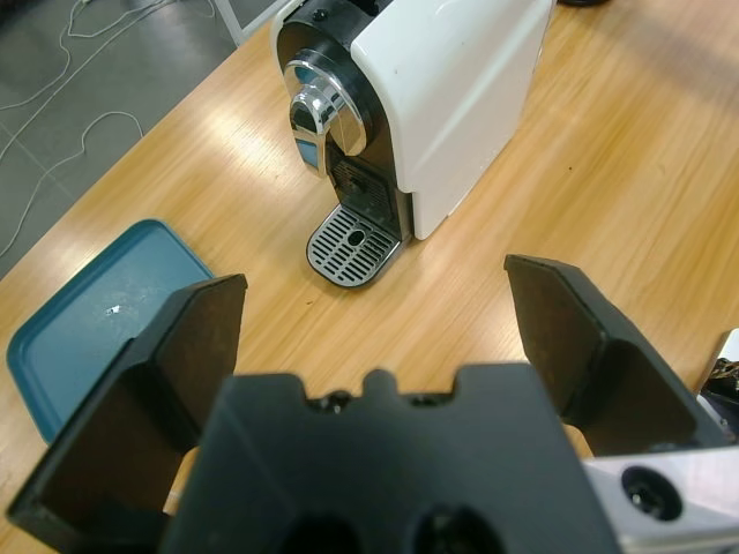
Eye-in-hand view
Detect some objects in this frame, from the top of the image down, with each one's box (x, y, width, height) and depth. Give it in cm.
1. white coffee machine: [271, 0, 283, 287], 19.5 cm
2. blue plastic tray: [7, 219, 205, 223], 38.2 cm

